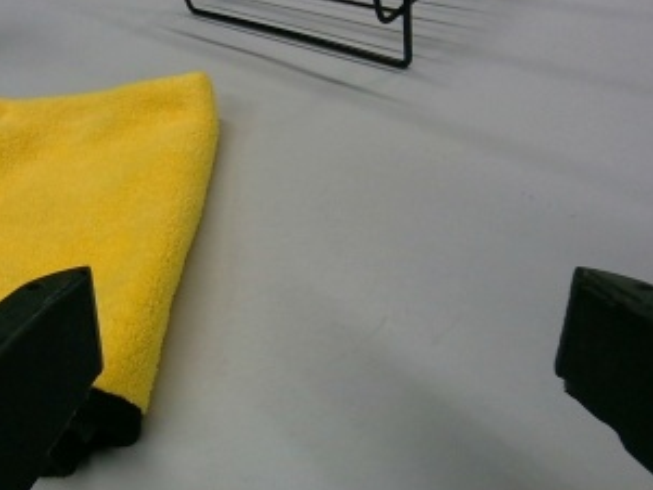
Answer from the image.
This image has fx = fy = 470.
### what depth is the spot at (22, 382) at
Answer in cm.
Depth: 6.3 cm.

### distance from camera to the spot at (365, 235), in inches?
Depth: 7.7 in.

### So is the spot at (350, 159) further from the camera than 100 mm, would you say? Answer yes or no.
Yes.

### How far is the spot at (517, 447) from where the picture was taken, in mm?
Around 138 mm.

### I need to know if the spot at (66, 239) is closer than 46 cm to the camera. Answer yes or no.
Yes.

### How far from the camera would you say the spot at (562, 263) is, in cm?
Somewhere near 17.4 cm.

